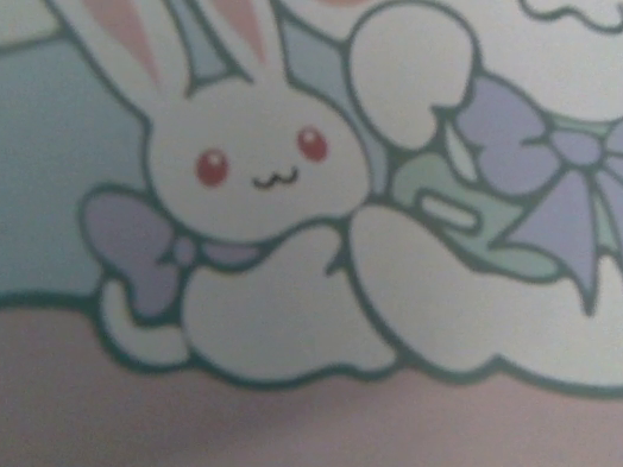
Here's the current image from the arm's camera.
(1) Give the depth of pixel (x=426, y=428) relative to the camera. In cm, please.
Solution: 7.9 cm
(2) need distance pixel (x=426, y=428) to pixel (x=263, y=429)
In cm, please.
Solution: 2.8 cm
(3) Tell me the distance from the camera to pixel (x=427, y=418). In cm, please.
Solution: 7.9 cm
(4) Say the depth of pixel (x=139, y=441). In cm, please.
Solution: 7.2 cm
